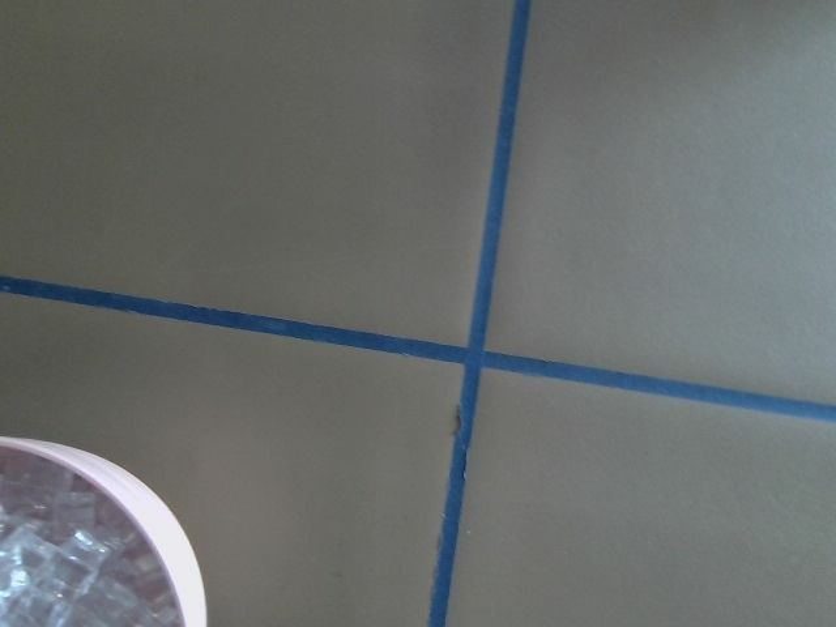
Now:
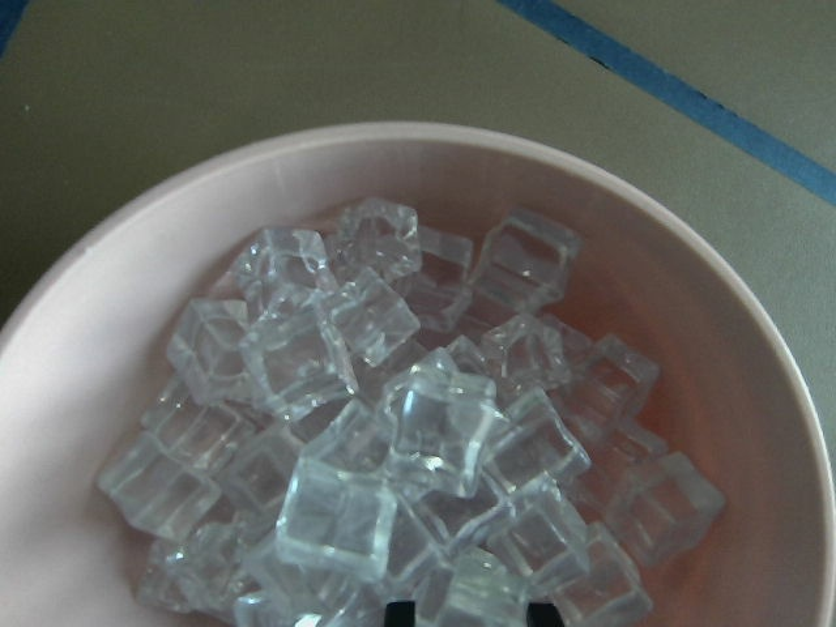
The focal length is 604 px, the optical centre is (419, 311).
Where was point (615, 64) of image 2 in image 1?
[132, 310]
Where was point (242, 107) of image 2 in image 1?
out of view
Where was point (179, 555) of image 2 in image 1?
out of view
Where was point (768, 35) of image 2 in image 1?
[215, 259]
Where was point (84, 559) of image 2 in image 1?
out of view
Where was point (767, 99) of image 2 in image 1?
[229, 295]
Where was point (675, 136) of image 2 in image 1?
[182, 336]
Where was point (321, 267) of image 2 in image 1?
out of view
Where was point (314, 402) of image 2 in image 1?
out of view
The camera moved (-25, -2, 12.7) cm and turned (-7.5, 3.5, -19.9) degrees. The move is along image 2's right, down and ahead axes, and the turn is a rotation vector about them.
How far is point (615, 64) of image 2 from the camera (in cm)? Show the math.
Same point in image 1: (132, 310)
Lens distortion: small
With the camera's turn undone = (132, 310) rotated by (7.5, -3.5, 19.9) degrees = (112, 121)
Parallax in x = 112 - 615 = -503 px
Pixels from centre = 112 - 419 = -307 px
Depth = (focal length × move right - pixels from centre × move ahead) / parallax = (604 × (-25) - (-307) × 12.7) / (-503) = (-15100 - (-3898.9)) / (-503) = -11201.1 / (-503) = 22.3 cm
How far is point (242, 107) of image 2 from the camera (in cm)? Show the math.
Same point in image 1: out of view, so can't triangulate
Depth ≈ 21.7 cm
